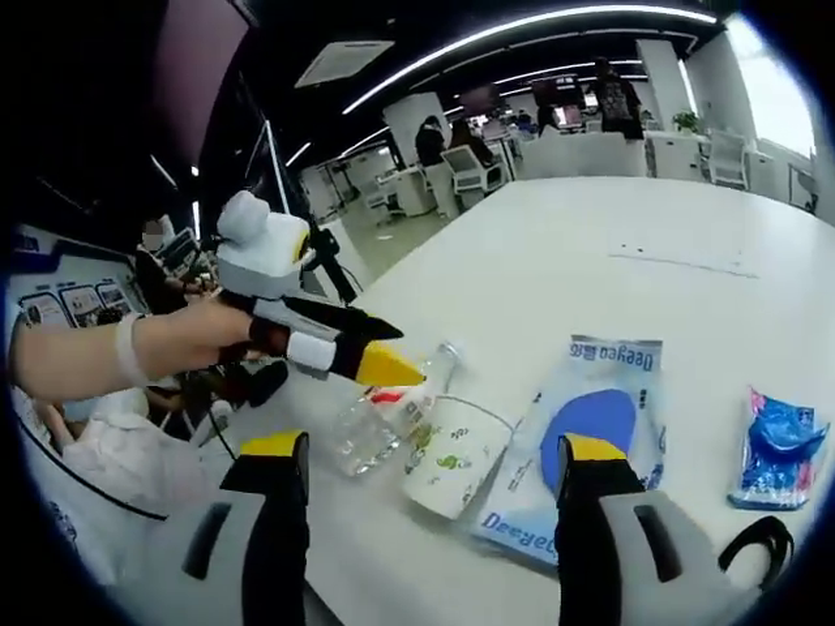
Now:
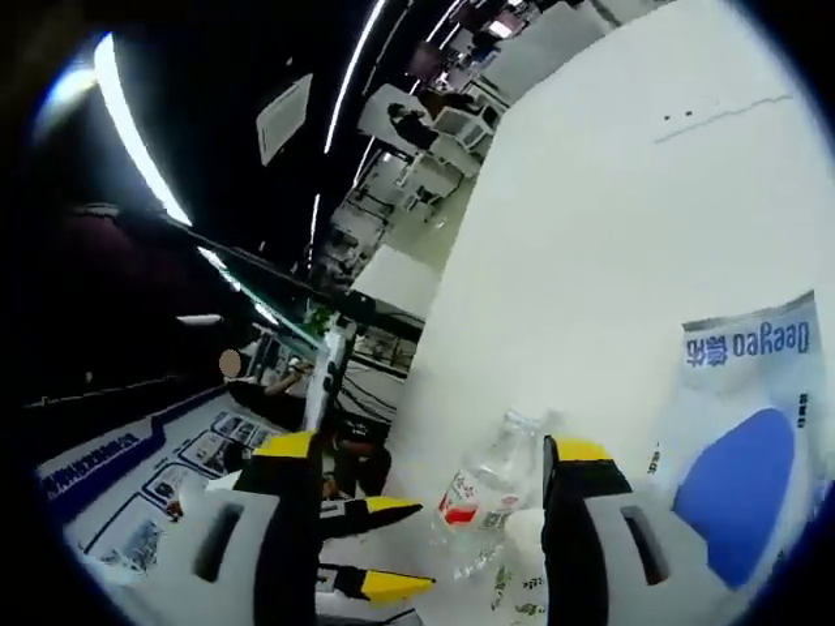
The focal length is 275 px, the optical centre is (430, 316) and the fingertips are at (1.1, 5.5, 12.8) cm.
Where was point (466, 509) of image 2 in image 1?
[395, 393]
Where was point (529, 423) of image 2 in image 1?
[457, 354]
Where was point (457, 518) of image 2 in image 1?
[384, 399]
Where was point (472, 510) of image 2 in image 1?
[401, 394]
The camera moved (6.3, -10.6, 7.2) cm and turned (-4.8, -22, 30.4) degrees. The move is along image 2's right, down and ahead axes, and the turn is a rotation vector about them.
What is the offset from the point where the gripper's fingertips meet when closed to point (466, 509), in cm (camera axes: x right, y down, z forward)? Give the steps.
Match in image 1: (395, 393)
Lens distortion: too large to triangulate
Depth by eye ≈ 15.6 cm
Right of the camera ≈ 2.5 cm
Down from the camera ≈ 13.4 cm
Offset = (right, down, depth) - fingertips = (2.5, 13.4, 15.6) - (1.1, 5.5, 12.8) = (1.4, 7.9, 2.8) cm
Between the fingers? no
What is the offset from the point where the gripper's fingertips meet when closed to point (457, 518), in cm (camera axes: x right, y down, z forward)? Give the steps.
Match in image 1: (384, 399)
Lens distortion: too large to triangulate
Depth by eye ≈ 15.7 cm
Right of the camera ≈ 1.9 cm
Down from the camera ≈ 14.4 cm
Offset = (right, down, depth) - fingertips = (1.9, 14.4, 15.7) - (1.1, 5.5, 12.8) = (0.8, 8.9, 2.9) cm
Between the fingers? no
